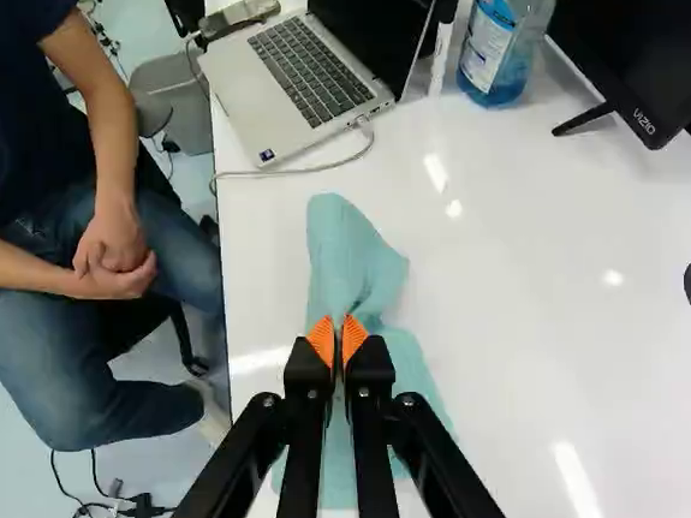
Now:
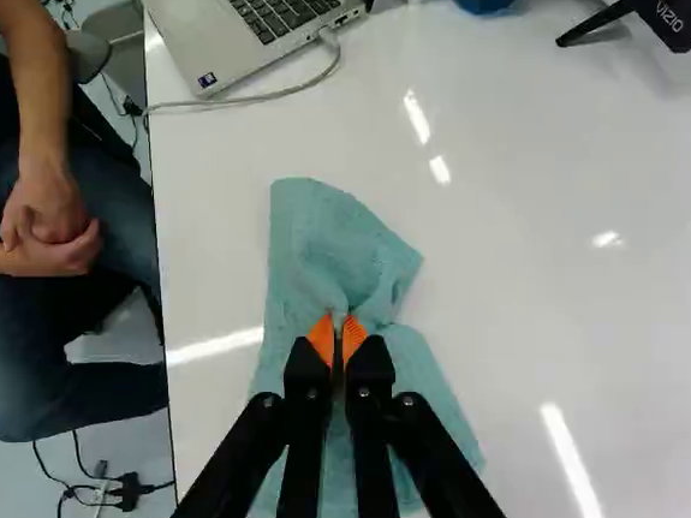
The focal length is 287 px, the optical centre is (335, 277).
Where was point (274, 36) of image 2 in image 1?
[320, 121]
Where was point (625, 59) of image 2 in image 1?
[611, 147]
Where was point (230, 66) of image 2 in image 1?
[284, 144]
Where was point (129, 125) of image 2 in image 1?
[166, 161]
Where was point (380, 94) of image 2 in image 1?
[406, 171]
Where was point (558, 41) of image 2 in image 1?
[553, 131]
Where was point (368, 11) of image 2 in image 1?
[396, 102]
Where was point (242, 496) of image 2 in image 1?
on the gripper
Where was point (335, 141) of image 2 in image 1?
[370, 208]
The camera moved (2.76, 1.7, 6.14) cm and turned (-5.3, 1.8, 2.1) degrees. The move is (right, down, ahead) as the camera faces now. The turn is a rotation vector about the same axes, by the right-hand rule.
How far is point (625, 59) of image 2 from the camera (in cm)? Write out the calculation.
Match in image 1: (611, 147)
Lens distortion: too large to triangulate
Depth ≈ 27.4 cm
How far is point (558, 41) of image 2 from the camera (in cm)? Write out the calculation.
Match in image 1: (553, 131)
Lens distortion: too large to triangulate
Depth ≈ 28.6 cm
